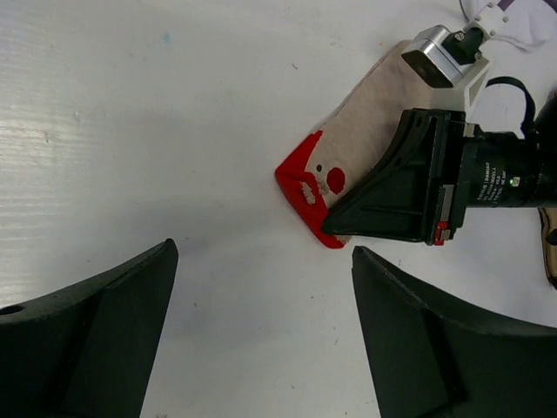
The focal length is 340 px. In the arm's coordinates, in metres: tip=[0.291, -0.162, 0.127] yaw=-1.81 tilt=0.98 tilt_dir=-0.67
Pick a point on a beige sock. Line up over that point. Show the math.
Beige sock: pixel (365, 113)
Going straight down, the gripper lands at: (185, 231)
Gap right in the image ≈ 0.172 m
Gap up in the image ≈ 0.109 m
Image right, in the arm's axes = (cos(yaw), sin(yaw)) = (cos(-1.81), sin(-1.81)) = (-0.237, -0.972)
Image up, in the arm's axes = (-sin(yaw), cos(yaw)) = (0.972, -0.237)
Move = gap right × image right + gap up × image up = 0.172 × (-0.237, -0.972) + 0.109 × (0.972, -0.237) = (0.065, -0.193) m
Target = tip + move = (0.291, -0.162) + (0.065, -0.193) = (0.356, -0.355) m
Length of the move = √(0.065² + (-0.193)²) = 0.204 m
Lined up already (within 0.02 m)? 0.204 ≥ 0.02, so no
